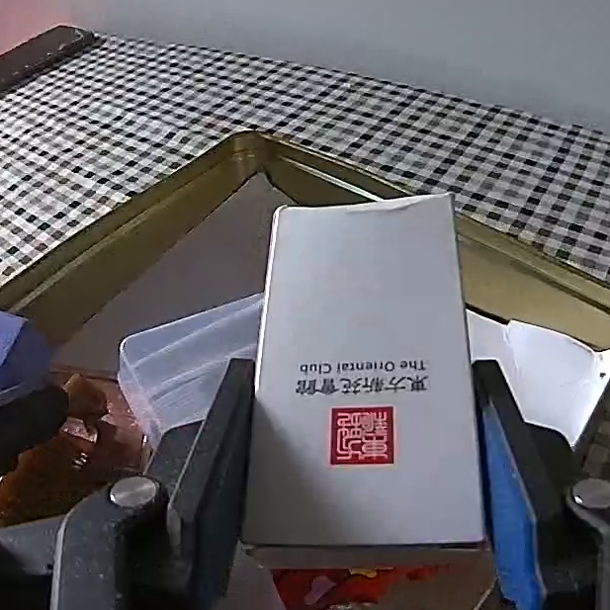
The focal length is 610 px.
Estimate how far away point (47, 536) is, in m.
0.070
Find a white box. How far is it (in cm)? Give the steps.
Position in the image: (365, 428)
Opposite edges: (256, 393), (470, 375)
Size in the image = √((470 - 256)² + (393 - 375)²) = 215 px
Real size ≈ 3.8 cm
Distance from the camera = focal length · real size / size in the image = 610 · 3.8 / 215 = 10.8 cm
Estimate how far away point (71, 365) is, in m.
0.210
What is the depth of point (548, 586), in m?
0.064
